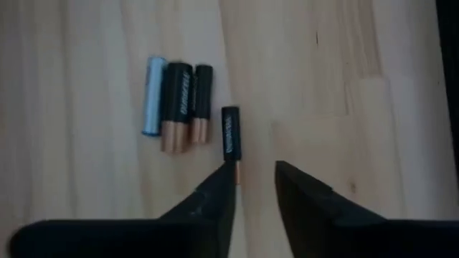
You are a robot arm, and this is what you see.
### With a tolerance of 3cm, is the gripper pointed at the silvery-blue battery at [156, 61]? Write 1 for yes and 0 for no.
0

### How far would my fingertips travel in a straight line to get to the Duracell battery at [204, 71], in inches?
2.3in

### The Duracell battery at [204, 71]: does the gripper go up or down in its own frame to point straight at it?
up

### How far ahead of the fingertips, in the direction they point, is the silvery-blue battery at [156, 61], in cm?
3.5cm

